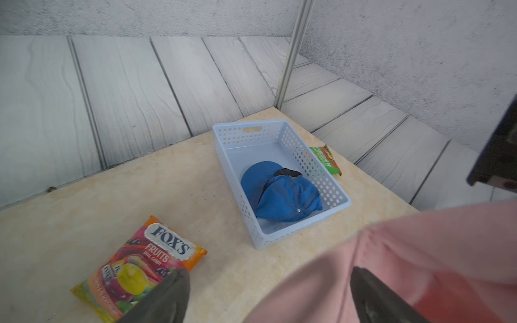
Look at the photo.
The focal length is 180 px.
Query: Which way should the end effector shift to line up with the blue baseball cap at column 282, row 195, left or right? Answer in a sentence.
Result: To center on the blue baseball cap at column 282, row 195, the arm must translate right.
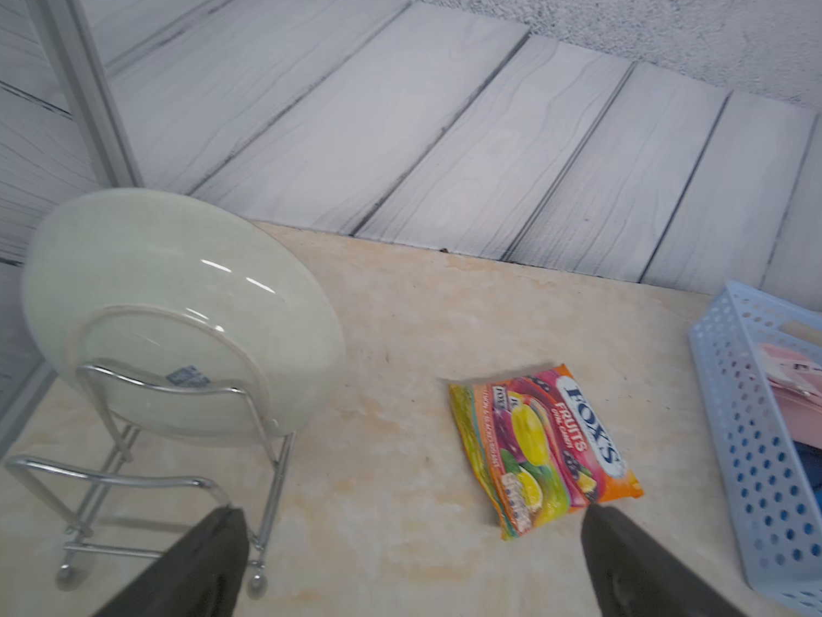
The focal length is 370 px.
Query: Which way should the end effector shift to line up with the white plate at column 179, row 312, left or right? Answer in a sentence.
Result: To center on the white plate at column 179, row 312, the arm must translate left.
